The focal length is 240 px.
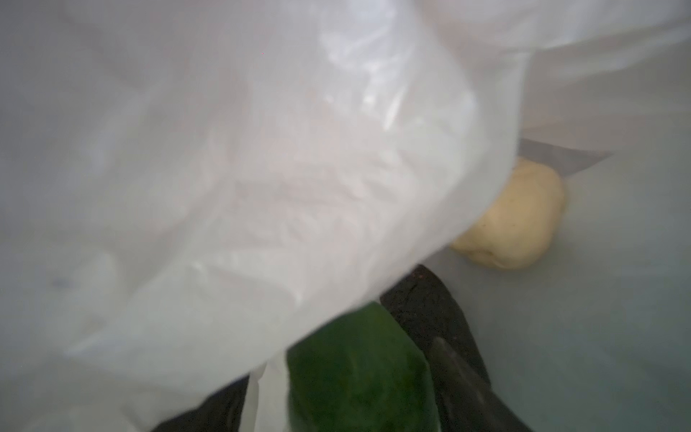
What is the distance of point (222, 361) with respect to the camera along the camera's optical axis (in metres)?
0.176

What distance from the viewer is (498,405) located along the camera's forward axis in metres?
0.062

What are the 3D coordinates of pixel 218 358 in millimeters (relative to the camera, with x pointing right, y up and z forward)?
(-88, -98, 176)

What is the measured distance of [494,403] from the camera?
6.3 cm

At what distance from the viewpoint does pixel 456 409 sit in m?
0.075

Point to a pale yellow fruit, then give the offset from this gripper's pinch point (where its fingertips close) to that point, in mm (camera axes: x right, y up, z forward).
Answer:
[515, 216], offset (101, 49, 43)

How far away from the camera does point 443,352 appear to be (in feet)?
0.275

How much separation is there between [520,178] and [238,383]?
169 mm

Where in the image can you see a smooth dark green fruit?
(373,393)

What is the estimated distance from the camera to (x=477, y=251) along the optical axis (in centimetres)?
15.5

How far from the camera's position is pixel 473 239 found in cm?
15.2

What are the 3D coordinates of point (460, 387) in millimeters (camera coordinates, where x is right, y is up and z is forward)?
(36, -48, 71)

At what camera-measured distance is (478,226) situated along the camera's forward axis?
0.490ft
